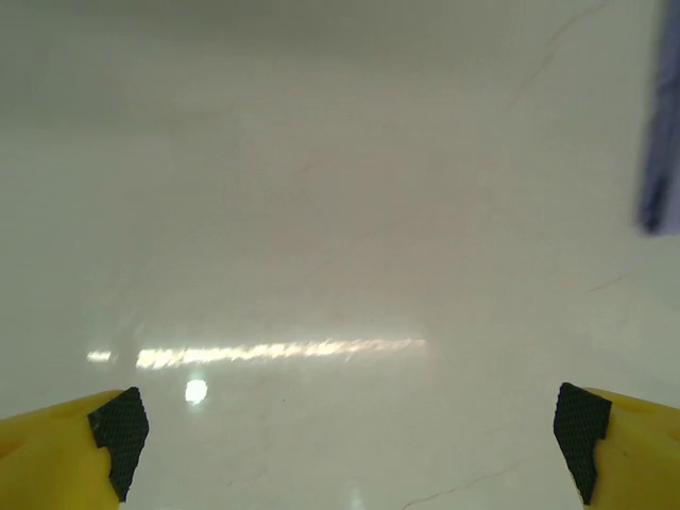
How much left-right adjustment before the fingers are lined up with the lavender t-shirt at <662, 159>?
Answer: 20.0 cm right
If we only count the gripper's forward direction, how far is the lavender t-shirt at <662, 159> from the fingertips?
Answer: 19.3 cm
